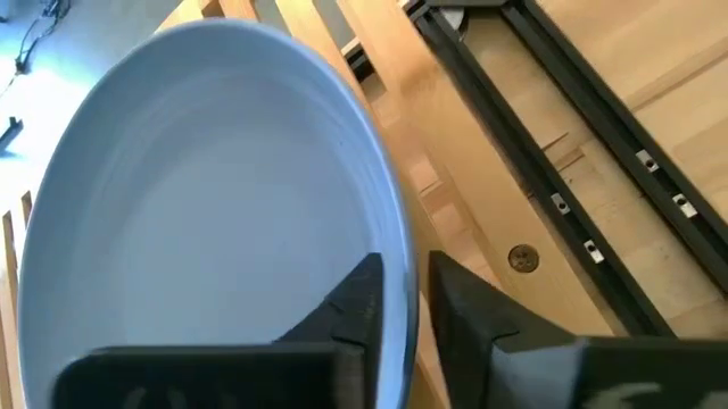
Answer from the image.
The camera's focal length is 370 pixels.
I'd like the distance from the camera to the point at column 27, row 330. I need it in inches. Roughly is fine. About 7 inches from the camera.
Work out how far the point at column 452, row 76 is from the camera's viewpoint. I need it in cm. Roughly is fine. About 30 centimetres.
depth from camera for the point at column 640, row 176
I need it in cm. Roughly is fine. 24 centimetres, roughly.
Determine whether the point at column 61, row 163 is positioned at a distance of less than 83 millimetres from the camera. No.
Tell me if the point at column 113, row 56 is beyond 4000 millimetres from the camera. No.
